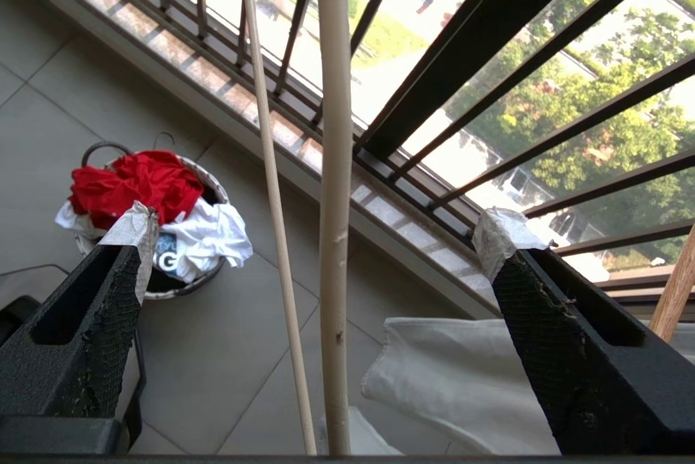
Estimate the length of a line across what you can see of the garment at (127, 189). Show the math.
Real size ~ 29.4 cm
Endpoints: (72, 194), (202, 183)
Size in the image = sqrt((202 - 72)**2 + (194 - 183)**2) = 130 px
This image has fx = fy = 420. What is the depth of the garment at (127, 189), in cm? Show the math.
Depth = focal length * real size / size in the image = 420 * 29.4 / 130 = 95.0 cm
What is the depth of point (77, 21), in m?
1.324
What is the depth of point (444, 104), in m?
0.821
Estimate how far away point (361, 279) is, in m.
1.368
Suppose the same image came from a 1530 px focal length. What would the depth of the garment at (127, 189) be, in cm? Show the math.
Depth = focal length * real size / size in the image = 1530 * 29.4 / 130 = 346.0 cm
